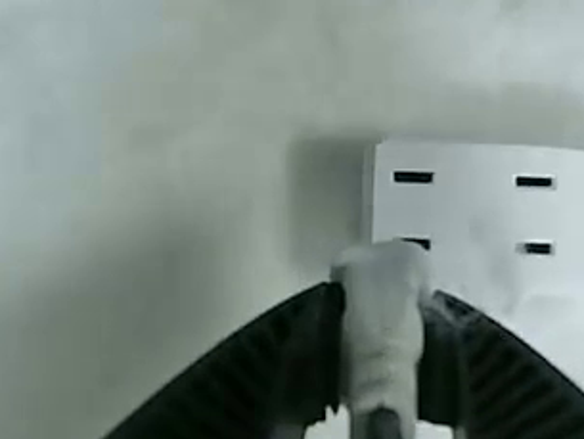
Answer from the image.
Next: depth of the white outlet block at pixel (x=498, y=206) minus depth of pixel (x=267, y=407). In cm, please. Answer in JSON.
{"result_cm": 5.6}
